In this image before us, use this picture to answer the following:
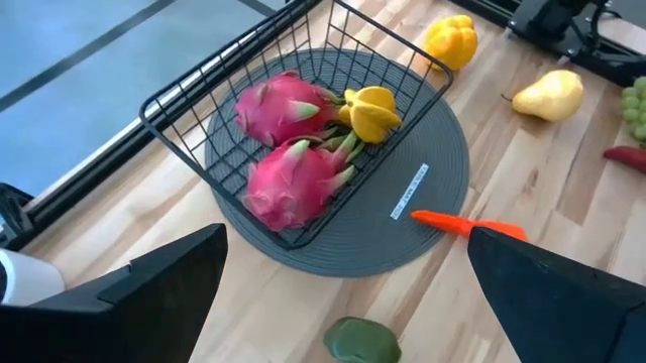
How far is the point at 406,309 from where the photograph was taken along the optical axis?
0.381 meters

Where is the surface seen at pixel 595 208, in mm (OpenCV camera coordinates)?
(379, 33, 454)

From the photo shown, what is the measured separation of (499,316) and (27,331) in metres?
0.104

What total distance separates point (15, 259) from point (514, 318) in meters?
0.428

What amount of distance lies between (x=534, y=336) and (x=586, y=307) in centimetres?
1.9

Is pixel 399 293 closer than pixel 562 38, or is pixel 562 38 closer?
pixel 399 293

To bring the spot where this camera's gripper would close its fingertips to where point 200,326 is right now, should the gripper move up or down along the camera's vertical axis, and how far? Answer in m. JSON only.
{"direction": "down", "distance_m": 0.019}

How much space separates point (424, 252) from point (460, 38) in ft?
1.079

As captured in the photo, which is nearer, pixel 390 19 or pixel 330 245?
pixel 330 245

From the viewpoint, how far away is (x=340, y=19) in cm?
58.6

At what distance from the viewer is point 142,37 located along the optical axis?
1821 millimetres

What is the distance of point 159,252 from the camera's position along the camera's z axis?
8.1cm

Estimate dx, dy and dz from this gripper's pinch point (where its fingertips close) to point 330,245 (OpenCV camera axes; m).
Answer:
(-0.003, 0.057, 0.298)

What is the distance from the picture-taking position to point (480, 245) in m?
0.101

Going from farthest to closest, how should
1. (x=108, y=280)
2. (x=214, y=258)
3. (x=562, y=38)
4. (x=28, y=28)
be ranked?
(x=28, y=28) > (x=562, y=38) > (x=214, y=258) > (x=108, y=280)

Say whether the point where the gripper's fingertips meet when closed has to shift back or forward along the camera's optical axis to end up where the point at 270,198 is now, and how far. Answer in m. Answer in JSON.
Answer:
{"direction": "forward", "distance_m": 0.228}

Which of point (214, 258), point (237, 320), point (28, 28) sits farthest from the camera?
point (28, 28)

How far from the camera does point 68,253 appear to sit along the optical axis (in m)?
0.382

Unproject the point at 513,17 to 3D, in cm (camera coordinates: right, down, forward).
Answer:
(34.3, -30.4, 58.9)

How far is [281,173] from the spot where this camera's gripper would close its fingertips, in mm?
241

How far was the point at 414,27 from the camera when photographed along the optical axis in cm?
59.1

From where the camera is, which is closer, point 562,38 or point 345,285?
point 345,285

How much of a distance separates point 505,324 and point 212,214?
37.8cm

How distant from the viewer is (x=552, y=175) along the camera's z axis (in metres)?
0.473

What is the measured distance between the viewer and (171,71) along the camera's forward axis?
5.675ft

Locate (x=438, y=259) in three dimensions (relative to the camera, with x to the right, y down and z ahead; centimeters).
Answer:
(14.2, 9.4, 40.8)

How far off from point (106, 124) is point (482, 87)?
5.482 feet
